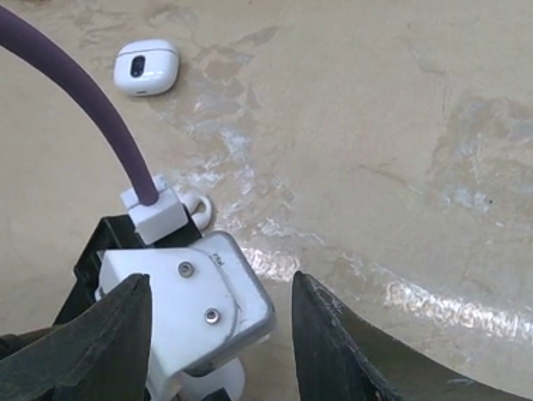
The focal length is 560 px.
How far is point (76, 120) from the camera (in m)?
0.469
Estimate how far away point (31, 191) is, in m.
0.463
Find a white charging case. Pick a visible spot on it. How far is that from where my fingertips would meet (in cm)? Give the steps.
Where the fingertips would meet: pixel (218, 286), depth ≈ 14.9 cm
White charging case: pixel (145, 69), depth ≈ 42.9 cm
Ahead = object depth - fingertip depth = 42.9 - 14.9 = 28.0 cm
Right of the fingertips ≈ -5.9 cm
Down from the fingertips ≈ -13.3 cm
Distance = sqrt(ahead^2 + right^2 + down^2) = sqrt(28.0^2 + (-5.9)^2 + (-13.3)^2) = 31.6 cm
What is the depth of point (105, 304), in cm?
11.8
